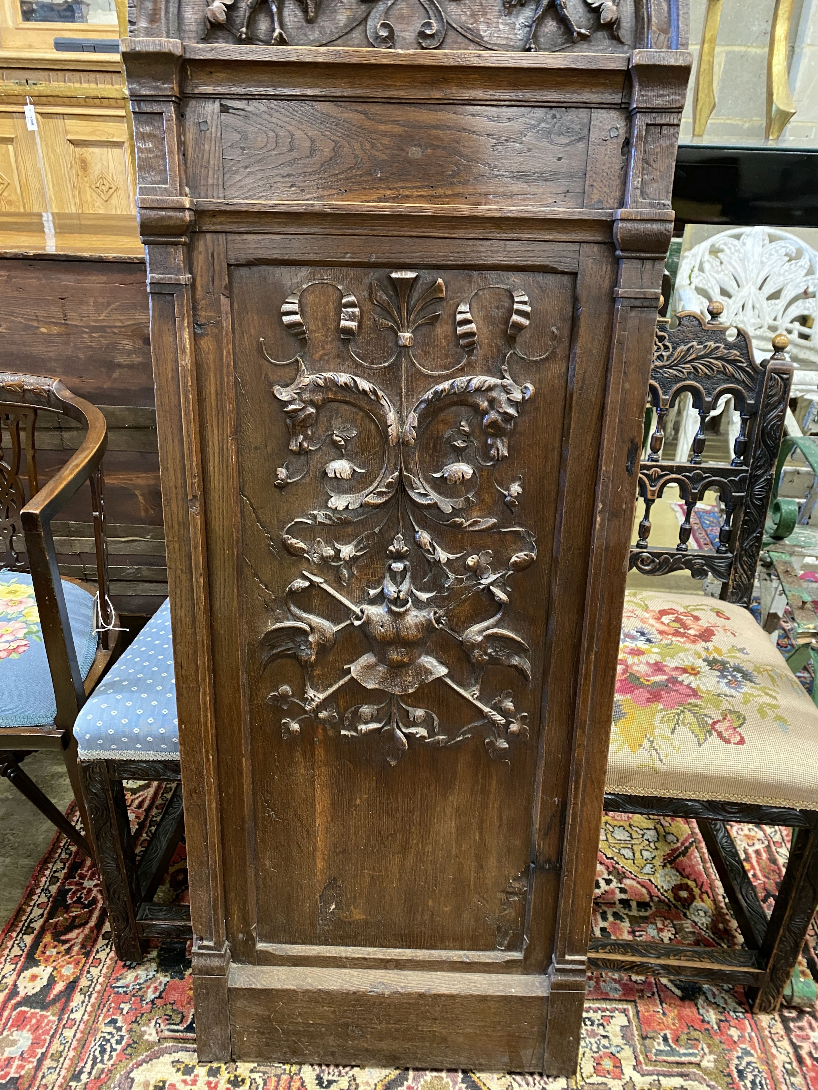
**Question:** does the surface at column 340, row 573 sit further than 10 ft away from the lens
Answer yes or no.
**Answer:** no

**Question:** does the recessed wooden panel at column 450, row 611 sit further than 1.9 ft away from the lens
Answer yes or no.
**Answer:** yes

**Question:** does the surface at column 312, row 844 sit further than 9 ft away from the lens
Answer yes or no.
**Answer:** no

**Question:** does the surface at column 606, row 144 sit further than 7.6 ft away from the lens
Answer yes or no.
**Answer:** no

